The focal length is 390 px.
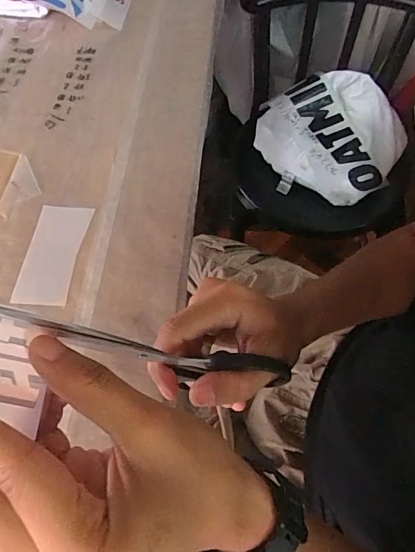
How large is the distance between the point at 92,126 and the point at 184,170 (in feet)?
0.42

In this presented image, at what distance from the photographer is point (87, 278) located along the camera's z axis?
1.205ft

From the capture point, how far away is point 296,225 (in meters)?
0.84

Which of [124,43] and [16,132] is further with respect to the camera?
[124,43]

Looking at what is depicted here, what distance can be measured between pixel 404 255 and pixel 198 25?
405mm

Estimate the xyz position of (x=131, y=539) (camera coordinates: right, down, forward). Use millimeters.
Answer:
(-26, 91, 140)

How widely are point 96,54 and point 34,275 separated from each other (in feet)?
1.05

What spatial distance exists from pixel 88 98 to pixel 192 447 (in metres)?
0.44

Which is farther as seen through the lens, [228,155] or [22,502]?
[228,155]

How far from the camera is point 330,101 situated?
86.5 cm

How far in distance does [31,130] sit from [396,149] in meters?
0.74

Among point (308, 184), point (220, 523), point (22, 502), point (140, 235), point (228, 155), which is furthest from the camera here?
point (228, 155)

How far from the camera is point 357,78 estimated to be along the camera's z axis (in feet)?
2.83

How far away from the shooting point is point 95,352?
333 mm

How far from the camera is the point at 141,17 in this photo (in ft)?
1.75

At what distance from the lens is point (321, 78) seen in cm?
86.7

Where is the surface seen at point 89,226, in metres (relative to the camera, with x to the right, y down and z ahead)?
(-0.119, -0.050, 0.393)

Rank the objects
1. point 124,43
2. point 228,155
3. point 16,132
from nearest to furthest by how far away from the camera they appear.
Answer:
point 16,132 → point 124,43 → point 228,155

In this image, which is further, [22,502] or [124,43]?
[124,43]

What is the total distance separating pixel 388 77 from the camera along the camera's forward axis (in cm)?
89.4

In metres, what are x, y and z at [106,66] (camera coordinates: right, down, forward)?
(-0.129, -0.268, 0.493)

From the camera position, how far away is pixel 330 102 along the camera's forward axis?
0.87 m

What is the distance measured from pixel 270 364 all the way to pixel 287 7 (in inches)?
32.85
